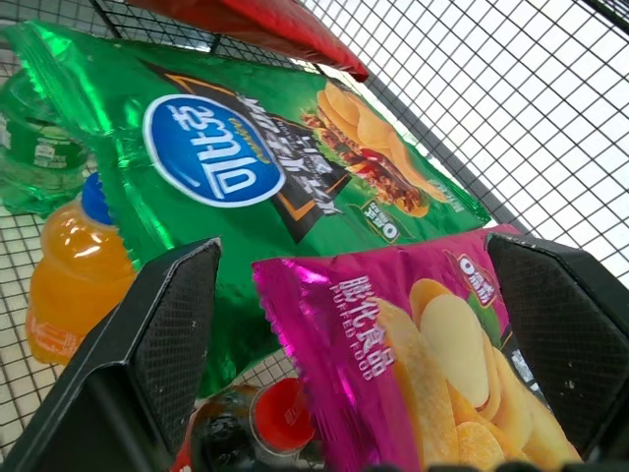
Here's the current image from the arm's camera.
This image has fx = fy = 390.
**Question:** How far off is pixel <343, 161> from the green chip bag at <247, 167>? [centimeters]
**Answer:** 6.7

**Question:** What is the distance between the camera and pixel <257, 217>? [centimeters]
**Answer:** 13.1

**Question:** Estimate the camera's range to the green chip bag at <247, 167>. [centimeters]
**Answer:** 14.1

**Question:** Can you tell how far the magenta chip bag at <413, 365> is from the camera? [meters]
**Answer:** 0.109

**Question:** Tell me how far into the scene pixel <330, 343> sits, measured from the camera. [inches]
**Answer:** 3.8

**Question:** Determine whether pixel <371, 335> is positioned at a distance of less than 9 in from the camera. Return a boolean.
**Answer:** True

